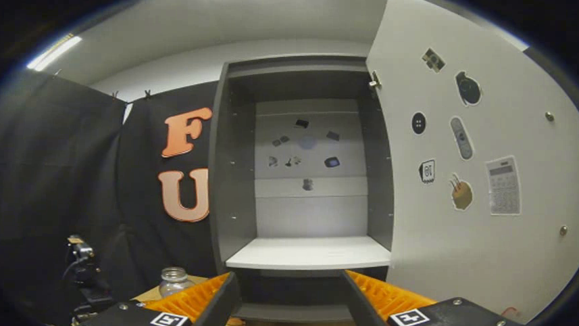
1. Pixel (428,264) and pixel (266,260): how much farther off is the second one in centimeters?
Approx. 21 cm
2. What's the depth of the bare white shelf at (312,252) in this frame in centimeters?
Approx. 47 cm
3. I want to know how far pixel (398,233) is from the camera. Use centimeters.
Approx. 34 cm
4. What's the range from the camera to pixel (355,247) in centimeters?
Approx. 49 cm
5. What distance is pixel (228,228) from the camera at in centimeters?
Approx. 45 cm
